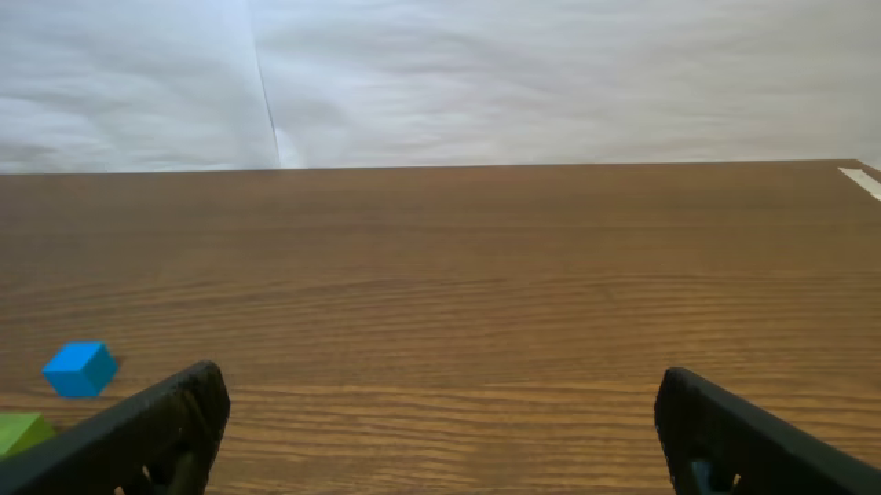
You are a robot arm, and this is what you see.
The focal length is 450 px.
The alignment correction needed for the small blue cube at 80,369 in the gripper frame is 243 mm to the left and 137 mm down.
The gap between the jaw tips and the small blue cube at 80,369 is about 316 mm.
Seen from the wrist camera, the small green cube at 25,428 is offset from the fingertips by 240 mm to the left.
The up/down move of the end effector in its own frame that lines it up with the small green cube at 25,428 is 138 mm down.
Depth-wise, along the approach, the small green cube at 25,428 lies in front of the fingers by 101 mm.
